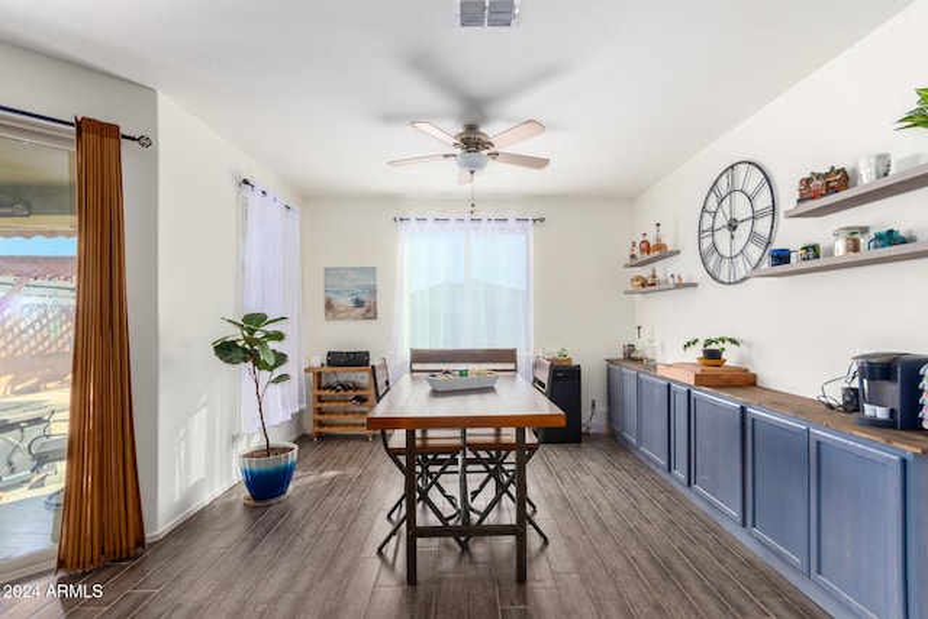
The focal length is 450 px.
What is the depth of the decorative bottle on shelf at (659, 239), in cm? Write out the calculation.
Edges: (655, 223), (663, 251)
True size ≈ 28.1 cm
Apparent size = √((663 - 655)² + (251 - 223)²) = 29 px
Distance from the camera = focal length · true size / apparent size = 450 · 28.1 / 29 = 436.0 cm
